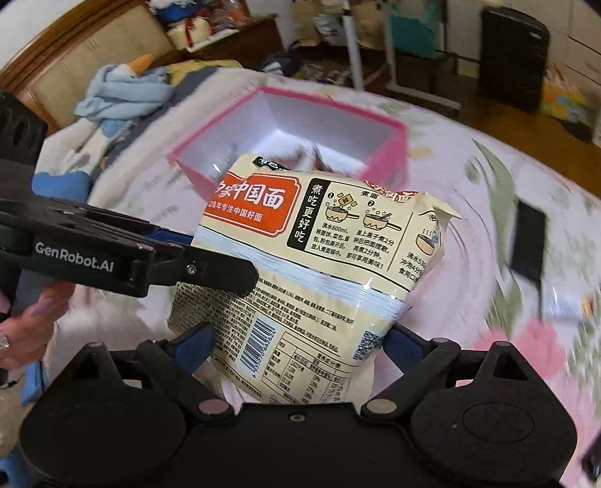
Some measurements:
the floral tablecloth at (491, 262)–the black packet at (527, 239) distance - 2.6 inches
the floral tablecloth at (491, 262) depth value - 11.8 inches
depth reading for the black packet at (527, 239) - 11.2 inches
point (294, 307) depth estimate - 4.6 inches
point (283, 291) camera distance - 4.7 inches
